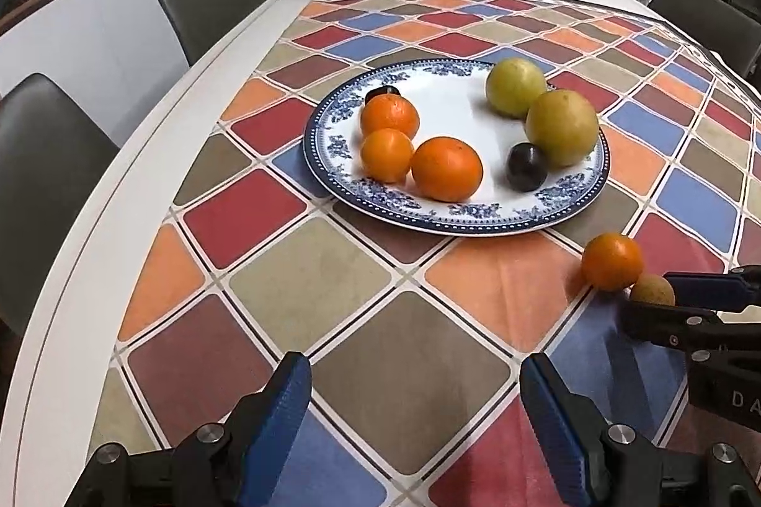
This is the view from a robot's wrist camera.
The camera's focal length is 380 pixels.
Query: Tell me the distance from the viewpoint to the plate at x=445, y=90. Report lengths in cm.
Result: 30.5
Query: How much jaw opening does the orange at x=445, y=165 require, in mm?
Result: 40
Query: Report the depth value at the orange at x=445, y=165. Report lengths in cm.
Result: 20.3
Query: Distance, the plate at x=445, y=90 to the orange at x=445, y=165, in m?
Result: 0.141
